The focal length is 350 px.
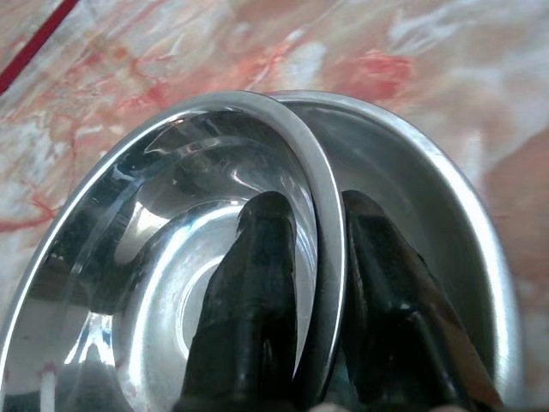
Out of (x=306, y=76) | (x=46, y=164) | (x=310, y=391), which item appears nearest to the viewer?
(x=310, y=391)

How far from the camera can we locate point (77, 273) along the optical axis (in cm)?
15.3

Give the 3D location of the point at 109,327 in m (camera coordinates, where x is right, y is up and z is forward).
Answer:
(-0.071, -0.055, 0.149)

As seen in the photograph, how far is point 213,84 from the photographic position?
24.4 cm

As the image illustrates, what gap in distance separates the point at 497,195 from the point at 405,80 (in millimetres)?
76

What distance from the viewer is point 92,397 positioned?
133 mm

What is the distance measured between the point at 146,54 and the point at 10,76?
37.2 centimetres

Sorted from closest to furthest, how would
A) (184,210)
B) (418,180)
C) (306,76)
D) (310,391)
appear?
(310,391)
(418,180)
(184,210)
(306,76)

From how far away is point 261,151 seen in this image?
0.124 m

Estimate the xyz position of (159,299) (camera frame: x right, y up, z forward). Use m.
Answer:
(-0.050, -0.043, 0.152)

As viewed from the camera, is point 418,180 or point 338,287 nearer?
point 338,287

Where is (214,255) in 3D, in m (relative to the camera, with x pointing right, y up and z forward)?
(-0.025, -0.023, 0.150)

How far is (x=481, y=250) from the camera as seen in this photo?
90 millimetres

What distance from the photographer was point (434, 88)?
155 mm

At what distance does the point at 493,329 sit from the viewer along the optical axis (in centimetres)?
7.9

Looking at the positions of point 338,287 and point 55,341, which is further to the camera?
point 55,341

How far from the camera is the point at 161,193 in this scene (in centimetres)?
15.7

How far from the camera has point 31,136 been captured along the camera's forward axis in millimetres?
362

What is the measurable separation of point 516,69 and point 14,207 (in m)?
0.367

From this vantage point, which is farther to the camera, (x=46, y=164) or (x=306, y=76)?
(x=46, y=164)

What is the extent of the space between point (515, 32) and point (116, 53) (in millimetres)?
366

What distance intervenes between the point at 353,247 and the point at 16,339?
0.143 metres

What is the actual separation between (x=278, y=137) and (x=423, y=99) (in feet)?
0.294
